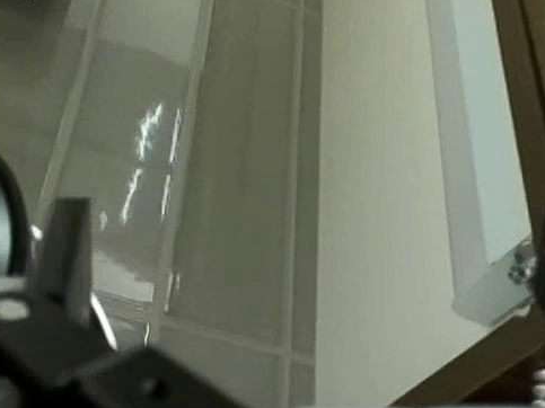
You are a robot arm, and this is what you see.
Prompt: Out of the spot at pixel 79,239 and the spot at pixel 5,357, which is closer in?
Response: spot at pixel 5,357

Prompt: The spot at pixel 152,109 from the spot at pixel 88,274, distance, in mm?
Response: 597

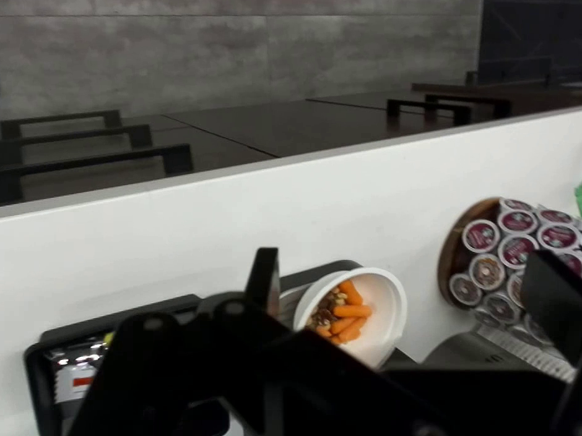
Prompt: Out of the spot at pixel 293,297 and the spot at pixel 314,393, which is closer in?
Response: spot at pixel 314,393

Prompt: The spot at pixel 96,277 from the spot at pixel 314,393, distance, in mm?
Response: 406

